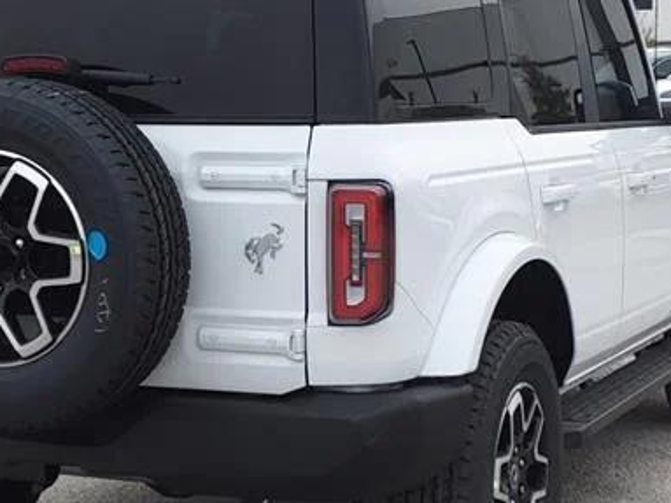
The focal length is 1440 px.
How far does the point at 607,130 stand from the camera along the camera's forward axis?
5.13 m

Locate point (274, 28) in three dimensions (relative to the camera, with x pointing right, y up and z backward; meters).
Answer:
(-0.16, 0.56, -3.66)

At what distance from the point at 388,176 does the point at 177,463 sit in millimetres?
891

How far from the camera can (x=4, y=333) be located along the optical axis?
3479mm

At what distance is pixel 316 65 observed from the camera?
3.61m

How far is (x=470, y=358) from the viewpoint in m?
3.71

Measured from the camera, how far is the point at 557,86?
4881 millimetres

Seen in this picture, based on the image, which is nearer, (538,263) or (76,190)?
(76,190)

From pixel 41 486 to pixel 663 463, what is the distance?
2686mm

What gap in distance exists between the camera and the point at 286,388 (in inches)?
141

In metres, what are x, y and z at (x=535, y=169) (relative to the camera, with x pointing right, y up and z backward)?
(0.60, 0.25, -4.33)

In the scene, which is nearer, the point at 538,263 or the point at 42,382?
the point at 42,382

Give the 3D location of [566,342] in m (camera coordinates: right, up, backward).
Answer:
(0.73, -0.29, -4.58)

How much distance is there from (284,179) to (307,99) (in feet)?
0.72

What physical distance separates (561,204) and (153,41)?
1.44 metres

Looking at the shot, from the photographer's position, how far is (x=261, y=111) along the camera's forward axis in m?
3.63

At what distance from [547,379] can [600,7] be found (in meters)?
1.94

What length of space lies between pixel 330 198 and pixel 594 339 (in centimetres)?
165

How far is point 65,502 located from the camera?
5333 mm

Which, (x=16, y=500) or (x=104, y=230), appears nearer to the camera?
(x=104, y=230)

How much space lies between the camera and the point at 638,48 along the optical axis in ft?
19.4
